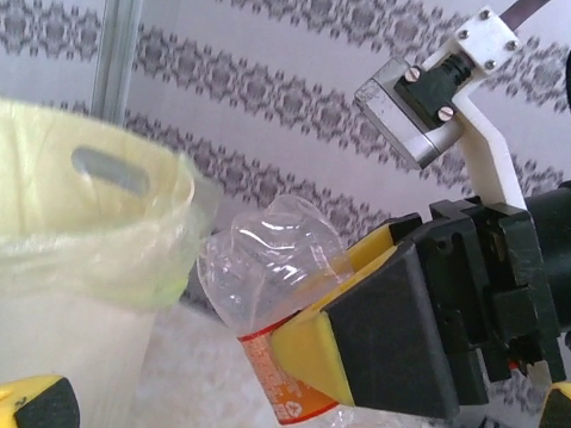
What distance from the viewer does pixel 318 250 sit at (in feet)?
0.65

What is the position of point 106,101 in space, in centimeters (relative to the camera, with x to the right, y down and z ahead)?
(-28.6, -17.9, 76.9)

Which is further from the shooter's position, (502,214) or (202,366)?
(202,366)

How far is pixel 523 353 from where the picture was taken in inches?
6.12

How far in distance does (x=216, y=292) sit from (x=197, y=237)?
129mm

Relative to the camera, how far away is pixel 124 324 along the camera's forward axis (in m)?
0.32

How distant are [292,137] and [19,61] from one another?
14.61 inches

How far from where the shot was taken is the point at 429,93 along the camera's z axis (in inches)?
6.54

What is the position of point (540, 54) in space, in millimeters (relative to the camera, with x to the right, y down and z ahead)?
(302, -189, 546)

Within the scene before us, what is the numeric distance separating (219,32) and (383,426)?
0.63 metres

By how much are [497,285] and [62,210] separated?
0.43 meters

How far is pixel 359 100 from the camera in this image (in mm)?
180

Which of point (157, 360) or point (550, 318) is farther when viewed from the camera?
point (157, 360)

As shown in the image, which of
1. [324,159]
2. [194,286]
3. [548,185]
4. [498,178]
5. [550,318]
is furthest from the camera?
[194,286]

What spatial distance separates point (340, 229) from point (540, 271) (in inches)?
21.63

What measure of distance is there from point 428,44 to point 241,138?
296mm

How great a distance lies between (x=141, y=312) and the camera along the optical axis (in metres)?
0.33

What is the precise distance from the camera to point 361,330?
0.510ft

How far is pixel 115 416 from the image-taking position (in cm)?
37.7

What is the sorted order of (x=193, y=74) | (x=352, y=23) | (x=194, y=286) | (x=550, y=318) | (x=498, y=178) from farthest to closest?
(x=194, y=286) > (x=193, y=74) > (x=352, y=23) > (x=498, y=178) > (x=550, y=318)

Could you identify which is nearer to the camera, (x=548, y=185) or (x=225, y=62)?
(x=548, y=185)

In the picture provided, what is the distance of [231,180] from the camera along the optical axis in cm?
74.2

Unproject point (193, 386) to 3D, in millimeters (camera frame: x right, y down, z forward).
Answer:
(-114, 216, 582)
